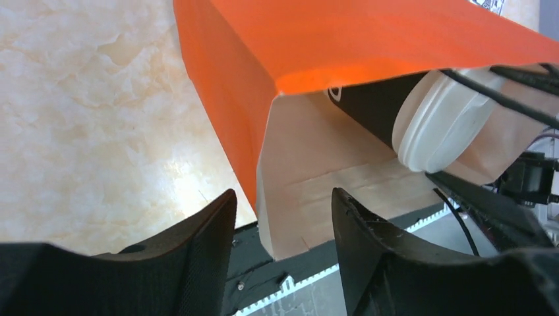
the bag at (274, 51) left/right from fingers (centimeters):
left 0.4
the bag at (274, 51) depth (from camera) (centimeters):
10.6
